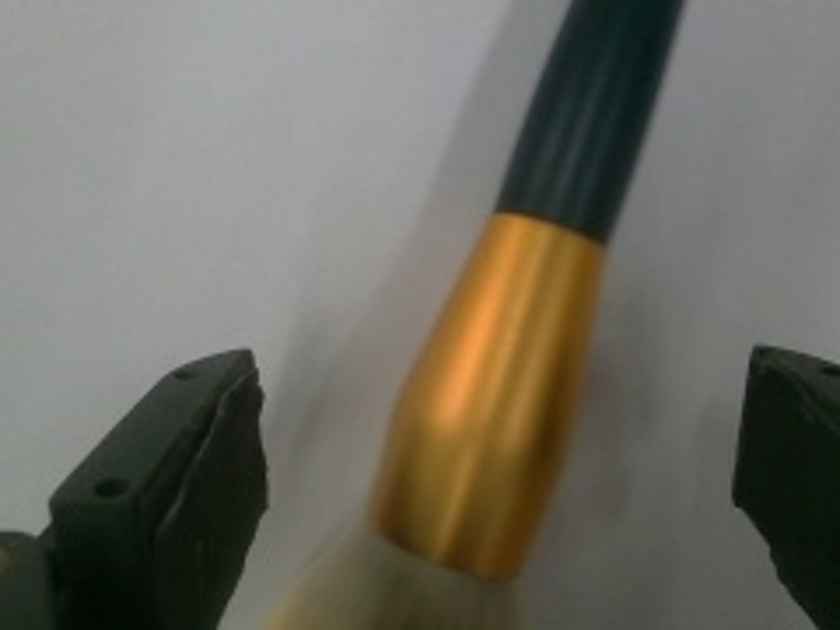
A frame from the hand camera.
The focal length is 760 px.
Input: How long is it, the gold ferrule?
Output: 0.045 m or so.
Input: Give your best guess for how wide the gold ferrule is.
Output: Around 0.022 m, I'd say.
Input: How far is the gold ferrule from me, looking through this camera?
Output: 0.097 m from the camera.
